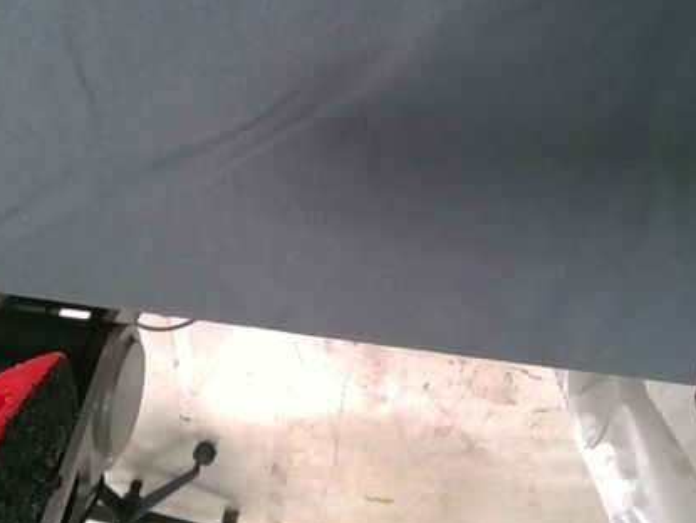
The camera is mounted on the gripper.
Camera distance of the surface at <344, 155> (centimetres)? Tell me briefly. About 18.0 cm.
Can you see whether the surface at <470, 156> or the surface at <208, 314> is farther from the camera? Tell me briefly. The surface at <208, 314>, it's more distant.
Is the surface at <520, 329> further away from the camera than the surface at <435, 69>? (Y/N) Y
